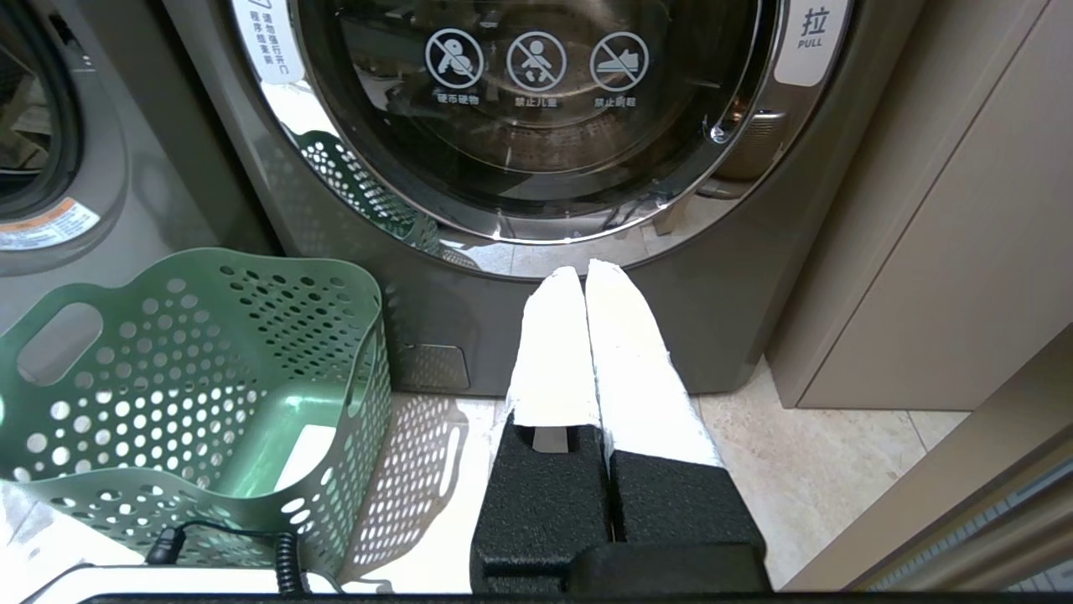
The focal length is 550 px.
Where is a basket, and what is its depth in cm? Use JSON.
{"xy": [252, 335], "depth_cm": 79.3}
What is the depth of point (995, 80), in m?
0.477
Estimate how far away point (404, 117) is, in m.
0.525
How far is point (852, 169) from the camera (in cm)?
62.8
